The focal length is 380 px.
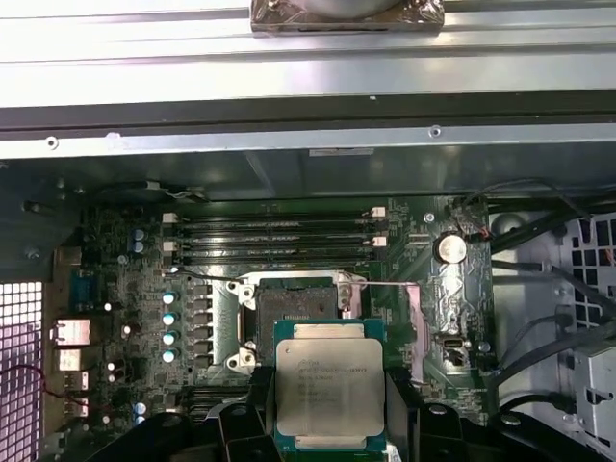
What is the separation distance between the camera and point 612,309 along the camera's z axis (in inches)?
9.48

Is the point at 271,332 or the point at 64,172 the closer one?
the point at 64,172

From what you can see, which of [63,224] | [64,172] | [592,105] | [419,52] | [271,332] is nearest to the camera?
[592,105]

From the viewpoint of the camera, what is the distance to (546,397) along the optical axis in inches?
10.83

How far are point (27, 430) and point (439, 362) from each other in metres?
0.27

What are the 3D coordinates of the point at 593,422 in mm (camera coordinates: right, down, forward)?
(146, 95, 191)

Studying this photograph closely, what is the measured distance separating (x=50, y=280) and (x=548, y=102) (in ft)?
0.96

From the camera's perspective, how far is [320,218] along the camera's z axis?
0.28 meters

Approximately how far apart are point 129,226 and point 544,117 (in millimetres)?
267

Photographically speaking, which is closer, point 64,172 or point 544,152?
point 544,152

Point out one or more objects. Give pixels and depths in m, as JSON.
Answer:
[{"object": "cpu", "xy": [329, 390], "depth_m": 0.152}]

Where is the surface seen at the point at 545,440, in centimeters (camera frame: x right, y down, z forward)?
(6.1, 5.2, 9.5)

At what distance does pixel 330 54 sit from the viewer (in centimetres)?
31.1

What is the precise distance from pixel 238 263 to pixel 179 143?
0.505ft

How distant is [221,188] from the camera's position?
0.26 metres

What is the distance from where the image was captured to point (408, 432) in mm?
114

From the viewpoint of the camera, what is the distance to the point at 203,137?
0.14 m

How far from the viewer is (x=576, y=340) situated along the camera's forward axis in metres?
0.21
